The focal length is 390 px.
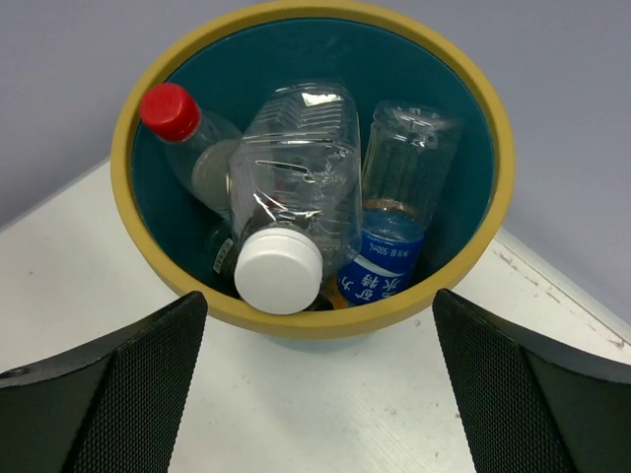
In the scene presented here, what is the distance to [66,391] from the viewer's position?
6.9cm

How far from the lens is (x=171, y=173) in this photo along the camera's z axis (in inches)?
10.88

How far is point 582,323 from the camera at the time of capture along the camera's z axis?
1.523 feet

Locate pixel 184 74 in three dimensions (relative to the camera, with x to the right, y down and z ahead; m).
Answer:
(-0.097, -0.118, 0.270)

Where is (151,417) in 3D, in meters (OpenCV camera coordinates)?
(-0.045, 0.046, 0.101)

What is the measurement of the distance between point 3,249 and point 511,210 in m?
0.664

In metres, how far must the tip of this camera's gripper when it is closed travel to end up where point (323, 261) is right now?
0.055

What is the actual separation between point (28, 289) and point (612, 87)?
66.1 cm

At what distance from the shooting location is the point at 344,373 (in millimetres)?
441

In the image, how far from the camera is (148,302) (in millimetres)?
473

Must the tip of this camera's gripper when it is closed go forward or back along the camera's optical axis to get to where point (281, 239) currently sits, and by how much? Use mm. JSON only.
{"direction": "forward", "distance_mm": 25}

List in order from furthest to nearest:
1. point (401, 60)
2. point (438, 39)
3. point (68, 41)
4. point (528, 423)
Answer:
point (68, 41)
point (401, 60)
point (438, 39)
point (528, 423)

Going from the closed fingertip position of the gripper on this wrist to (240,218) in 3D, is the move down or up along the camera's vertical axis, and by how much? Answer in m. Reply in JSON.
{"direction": "up", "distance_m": 0.031}

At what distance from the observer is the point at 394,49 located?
0.281m

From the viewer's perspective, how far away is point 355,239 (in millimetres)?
227

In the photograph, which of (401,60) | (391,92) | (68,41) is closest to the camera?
(401,60)

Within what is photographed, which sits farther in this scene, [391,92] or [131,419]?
[391,92]

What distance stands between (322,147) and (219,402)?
0.334m

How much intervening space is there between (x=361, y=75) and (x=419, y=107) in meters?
0.066

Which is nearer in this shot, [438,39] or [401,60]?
[438,39]

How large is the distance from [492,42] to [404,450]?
425 mm

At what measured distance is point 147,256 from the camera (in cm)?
20.5

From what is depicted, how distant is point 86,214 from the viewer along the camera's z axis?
52.3cm

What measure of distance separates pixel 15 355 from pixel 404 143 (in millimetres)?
495

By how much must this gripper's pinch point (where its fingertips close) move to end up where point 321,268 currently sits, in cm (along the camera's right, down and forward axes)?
(0.1, -0.6, 3.6)

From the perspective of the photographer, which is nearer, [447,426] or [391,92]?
[391,92]

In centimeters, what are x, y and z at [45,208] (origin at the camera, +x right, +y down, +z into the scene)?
(-38.1, -4.7, 52.6)
